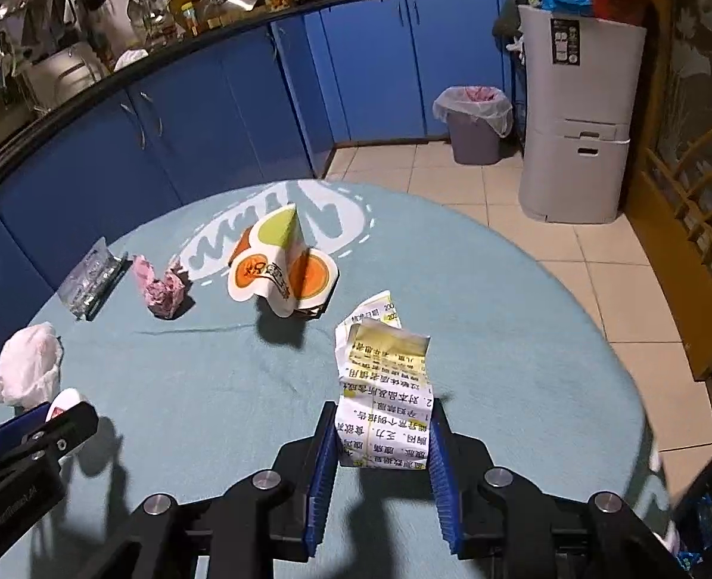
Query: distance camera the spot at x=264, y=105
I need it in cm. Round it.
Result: 110
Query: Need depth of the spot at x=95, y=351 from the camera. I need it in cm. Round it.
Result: 22
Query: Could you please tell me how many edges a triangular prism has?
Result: A triangular prism has nine edges.
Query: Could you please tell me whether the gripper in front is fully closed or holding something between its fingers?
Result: Partly open, holding paper
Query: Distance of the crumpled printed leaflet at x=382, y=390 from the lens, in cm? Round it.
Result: 11
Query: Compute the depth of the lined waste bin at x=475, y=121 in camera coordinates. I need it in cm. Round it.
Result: 127
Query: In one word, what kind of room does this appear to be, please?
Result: Kitchen
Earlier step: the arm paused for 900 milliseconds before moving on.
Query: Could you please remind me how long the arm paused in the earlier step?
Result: The arm paused for 900 milliseconds.
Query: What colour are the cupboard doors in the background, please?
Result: The cupboard doors are blue.
